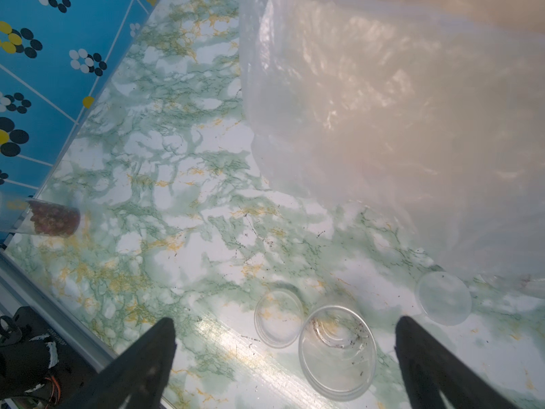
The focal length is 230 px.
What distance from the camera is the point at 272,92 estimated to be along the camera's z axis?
115mm

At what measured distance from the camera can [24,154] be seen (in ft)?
1.643

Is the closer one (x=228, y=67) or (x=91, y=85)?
(x=228, y=67)

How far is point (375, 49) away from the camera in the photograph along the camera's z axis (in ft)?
0.253

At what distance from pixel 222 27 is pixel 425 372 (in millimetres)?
579

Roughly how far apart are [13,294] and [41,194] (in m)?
0.174

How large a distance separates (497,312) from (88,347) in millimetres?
556

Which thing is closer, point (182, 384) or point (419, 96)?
point (419, 96)

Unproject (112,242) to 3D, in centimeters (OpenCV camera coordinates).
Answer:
(-27.3, 6.0, 40.1)

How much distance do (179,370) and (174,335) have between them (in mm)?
289

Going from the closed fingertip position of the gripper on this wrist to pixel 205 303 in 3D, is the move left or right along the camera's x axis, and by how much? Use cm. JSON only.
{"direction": "left", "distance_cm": 10.0}

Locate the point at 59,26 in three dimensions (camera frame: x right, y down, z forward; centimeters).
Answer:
(-43.2, -33.6, 47.0)

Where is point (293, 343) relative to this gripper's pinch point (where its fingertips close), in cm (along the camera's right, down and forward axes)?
(2.4, 11.9, 20.3)

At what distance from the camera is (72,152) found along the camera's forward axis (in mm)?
479

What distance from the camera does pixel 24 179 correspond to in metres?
0.514

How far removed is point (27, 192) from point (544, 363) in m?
0.907

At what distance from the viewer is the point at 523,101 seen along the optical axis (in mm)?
65

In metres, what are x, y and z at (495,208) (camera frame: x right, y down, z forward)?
(0.088, 0.002, 0.087)

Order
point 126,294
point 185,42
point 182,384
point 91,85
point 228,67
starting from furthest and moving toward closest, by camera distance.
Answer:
1. point 91,85
2. point 185,42
3. point 228,67
4. point 126,294
5. point 182,384

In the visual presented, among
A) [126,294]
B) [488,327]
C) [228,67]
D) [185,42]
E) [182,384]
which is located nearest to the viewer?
[488,327]

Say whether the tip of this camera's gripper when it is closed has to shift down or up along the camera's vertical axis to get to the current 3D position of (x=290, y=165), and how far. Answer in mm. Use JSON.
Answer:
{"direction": "up", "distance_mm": 72}

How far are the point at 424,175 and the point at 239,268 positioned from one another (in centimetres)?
28.8

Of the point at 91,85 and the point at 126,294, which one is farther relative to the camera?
the point at 91,85

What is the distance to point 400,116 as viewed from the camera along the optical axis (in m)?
0.084

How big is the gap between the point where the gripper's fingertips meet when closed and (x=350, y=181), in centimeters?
7.3

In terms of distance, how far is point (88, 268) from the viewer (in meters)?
0.399

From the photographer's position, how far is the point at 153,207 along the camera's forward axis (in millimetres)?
399
